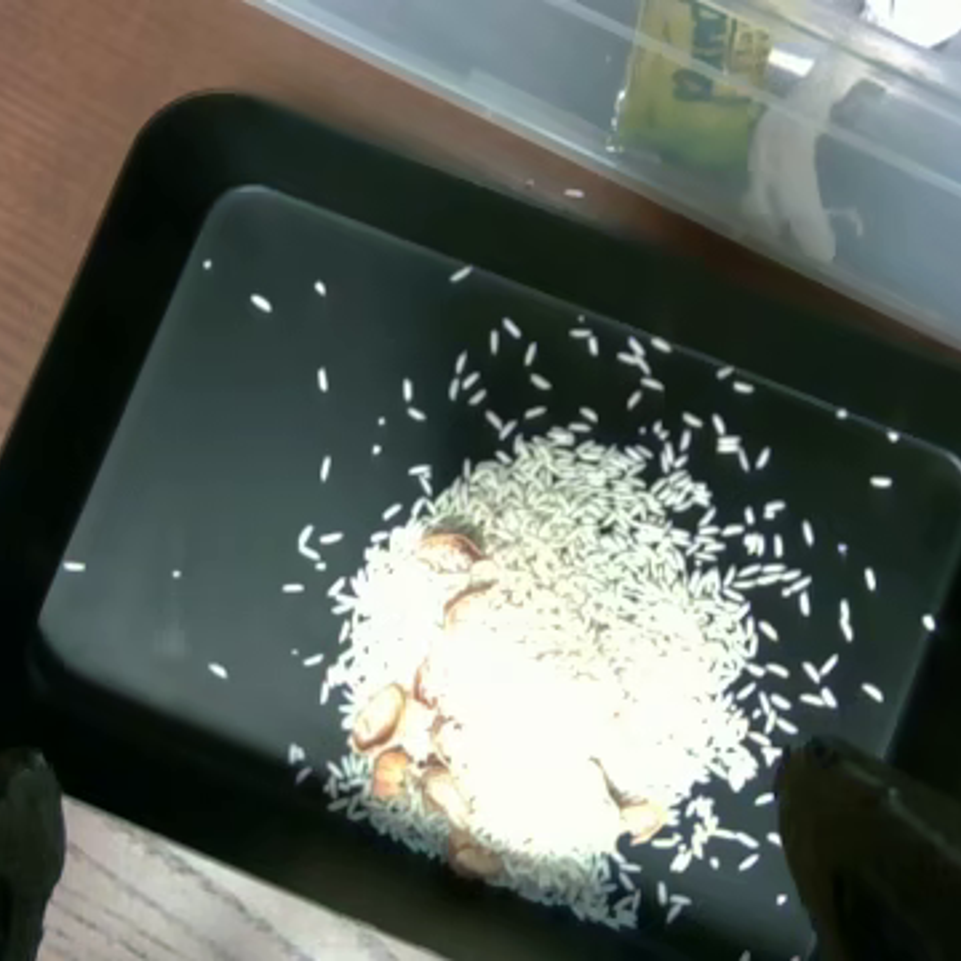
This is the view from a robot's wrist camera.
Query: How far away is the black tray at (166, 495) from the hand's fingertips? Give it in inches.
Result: 7.3 inches
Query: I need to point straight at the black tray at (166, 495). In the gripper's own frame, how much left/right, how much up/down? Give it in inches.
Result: left 2.9 inches, down 1.8 inches
